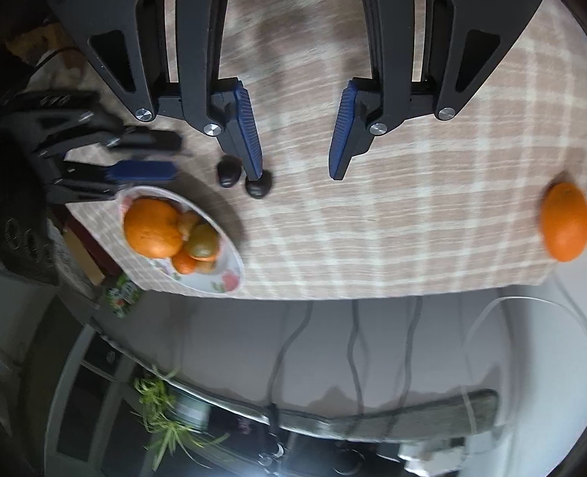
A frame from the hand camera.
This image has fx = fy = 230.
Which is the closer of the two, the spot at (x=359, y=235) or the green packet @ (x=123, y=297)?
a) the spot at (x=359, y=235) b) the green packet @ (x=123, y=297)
a) the spot at (x=359, y=235)
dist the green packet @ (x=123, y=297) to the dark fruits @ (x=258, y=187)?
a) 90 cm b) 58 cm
a) 90 cm
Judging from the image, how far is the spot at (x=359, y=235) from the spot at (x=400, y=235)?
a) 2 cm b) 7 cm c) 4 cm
c) 4 cm
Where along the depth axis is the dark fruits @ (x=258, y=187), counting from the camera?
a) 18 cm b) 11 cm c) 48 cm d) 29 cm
a) 18 cm
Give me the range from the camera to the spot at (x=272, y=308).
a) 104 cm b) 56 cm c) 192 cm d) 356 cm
b) 56 cm
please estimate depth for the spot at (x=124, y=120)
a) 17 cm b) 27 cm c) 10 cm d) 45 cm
a) 17 cm
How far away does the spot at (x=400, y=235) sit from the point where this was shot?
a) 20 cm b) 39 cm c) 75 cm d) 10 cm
a) 20 cm
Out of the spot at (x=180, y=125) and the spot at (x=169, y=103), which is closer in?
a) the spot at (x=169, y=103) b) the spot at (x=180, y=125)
a) the spot at (x=169, y=103)
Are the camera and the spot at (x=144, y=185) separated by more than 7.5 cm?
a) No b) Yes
b) Yes
